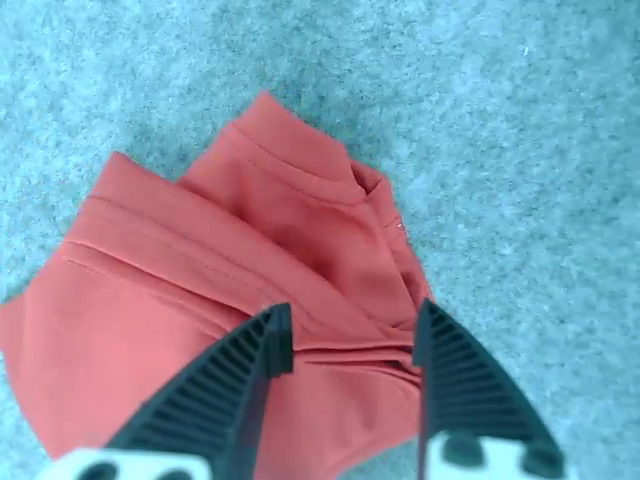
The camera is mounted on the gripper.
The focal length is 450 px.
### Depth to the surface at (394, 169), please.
199 mm

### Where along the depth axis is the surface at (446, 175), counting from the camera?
197 mm

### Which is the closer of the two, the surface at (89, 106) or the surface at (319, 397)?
the surface at (319, 397)

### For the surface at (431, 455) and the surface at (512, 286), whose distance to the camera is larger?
the surface at (512, 286)

